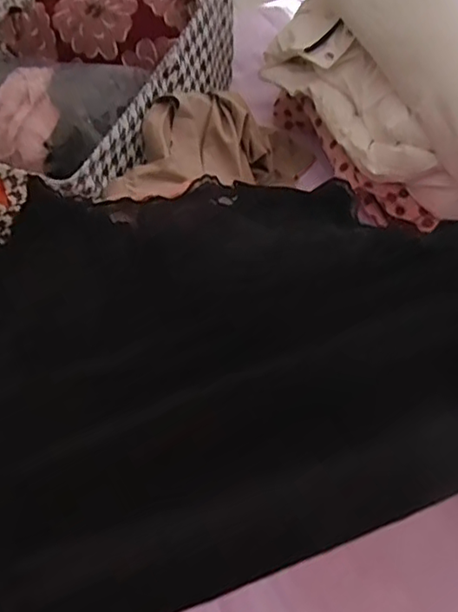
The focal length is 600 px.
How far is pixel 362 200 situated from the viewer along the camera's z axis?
2.600ft

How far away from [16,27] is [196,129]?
14.25 inches

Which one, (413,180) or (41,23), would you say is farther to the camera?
(41,23)

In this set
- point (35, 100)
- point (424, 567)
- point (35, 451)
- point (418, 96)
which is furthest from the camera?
point (35, 100)

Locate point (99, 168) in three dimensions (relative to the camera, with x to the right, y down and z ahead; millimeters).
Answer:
(-134, -142, 617)

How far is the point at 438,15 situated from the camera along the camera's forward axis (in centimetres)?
66.8

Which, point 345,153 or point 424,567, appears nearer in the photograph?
point 424,567

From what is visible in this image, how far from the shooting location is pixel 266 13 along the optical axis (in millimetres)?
1009

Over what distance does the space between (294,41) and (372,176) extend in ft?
0.722

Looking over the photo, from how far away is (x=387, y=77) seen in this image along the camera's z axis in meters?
0.709

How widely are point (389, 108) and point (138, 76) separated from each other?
330 mm

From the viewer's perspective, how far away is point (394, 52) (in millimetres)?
684

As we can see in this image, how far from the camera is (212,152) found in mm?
706

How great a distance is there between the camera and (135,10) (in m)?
0.818

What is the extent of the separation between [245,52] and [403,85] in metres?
0.373

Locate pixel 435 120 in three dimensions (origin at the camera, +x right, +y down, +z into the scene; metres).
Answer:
(0.222, -0.200, 0.647)

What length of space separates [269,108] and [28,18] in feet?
1.203

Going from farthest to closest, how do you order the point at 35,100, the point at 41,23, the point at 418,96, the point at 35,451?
the point at 41,23 → the point at 35,100 → the point at 418,96 → the point at 35,451

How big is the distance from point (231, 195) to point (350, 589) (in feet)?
1.224

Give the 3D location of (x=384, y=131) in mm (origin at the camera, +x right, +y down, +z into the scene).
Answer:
(178, -200, 689)

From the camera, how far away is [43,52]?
845 mm

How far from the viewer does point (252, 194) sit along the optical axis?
57.1cm
